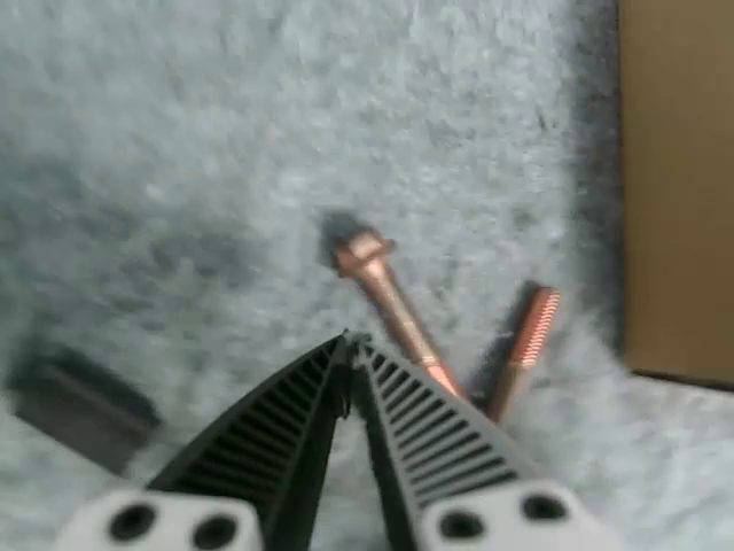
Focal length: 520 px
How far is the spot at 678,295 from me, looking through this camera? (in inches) Around 6.7 inches.
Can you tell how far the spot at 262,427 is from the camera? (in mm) Around 99 millimetres.
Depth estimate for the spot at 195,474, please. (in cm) Around 8.5 centimetres.
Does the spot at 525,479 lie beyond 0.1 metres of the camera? No.
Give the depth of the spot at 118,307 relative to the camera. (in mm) Around 151 millimetres.
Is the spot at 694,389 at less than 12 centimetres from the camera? No.
